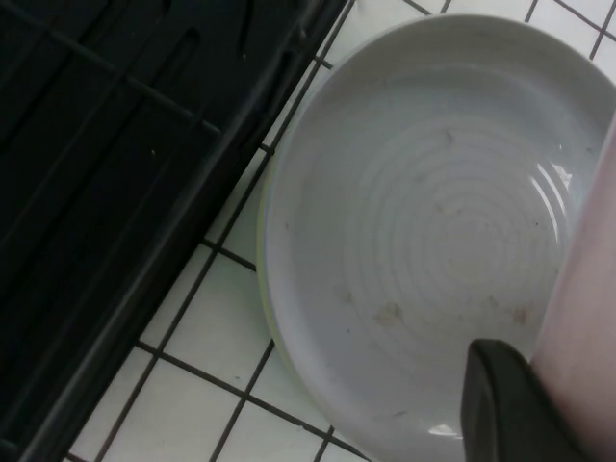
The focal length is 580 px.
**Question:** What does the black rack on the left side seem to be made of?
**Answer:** It seems to be made of black plastic.

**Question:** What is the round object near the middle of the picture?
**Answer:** a pale grey plate

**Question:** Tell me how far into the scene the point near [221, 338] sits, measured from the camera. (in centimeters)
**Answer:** It's about 27.0 cm away.

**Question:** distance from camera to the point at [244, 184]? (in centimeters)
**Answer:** It's 28.5 cm away.

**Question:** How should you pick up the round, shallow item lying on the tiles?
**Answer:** Grip it gently by the rim.

